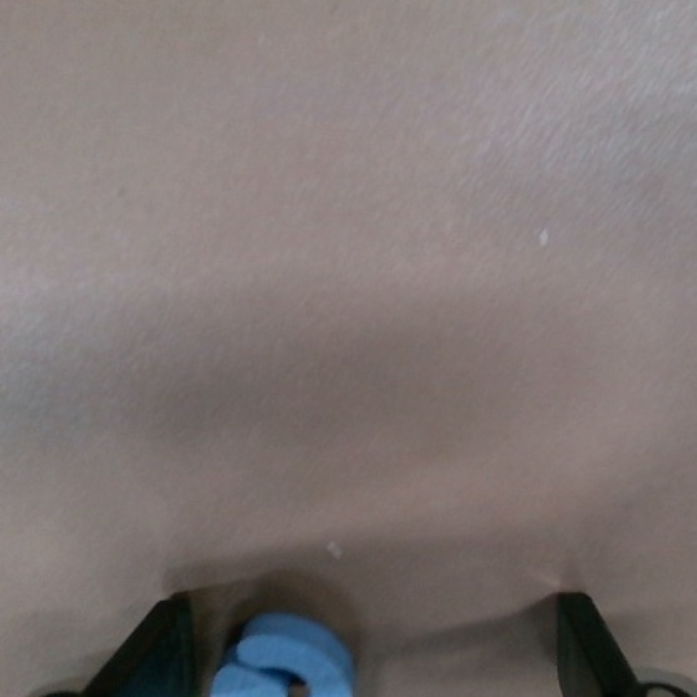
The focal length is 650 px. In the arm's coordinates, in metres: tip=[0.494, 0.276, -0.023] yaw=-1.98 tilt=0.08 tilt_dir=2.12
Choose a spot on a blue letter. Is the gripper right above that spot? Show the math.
Blue letter: pixel (283, 686)
Spot straight below the gripper: (374, 611)
Offset right in the image ~ -0.018 m
Offset up in the image ~ -0.003 m
Image right, in the arm's axes = (cos(yaw), sin(yaw)) = (cos(-1.98), sin(-1.98)) = (-0.398, -0.917)
Image up, in the arm's axes = (-sin(yaw), cos(yaw)) = (0.917, -0.398)
Move = offset right * image right + offset up * image up = -0.018 * (-0.398, -0.917) + (-0.003) * (0.917, -0.398) = (0.004, 0.018) m
New position = tip + move = (0.494, 0.276) + (0.004, 0.018) = (0.498, 0.294) m
Distance to move = sqrt(0.004**2 + 0.018**2) = 0.018 m
Lined up (within 0.02 m)? 0.018 < 0.02, so yes
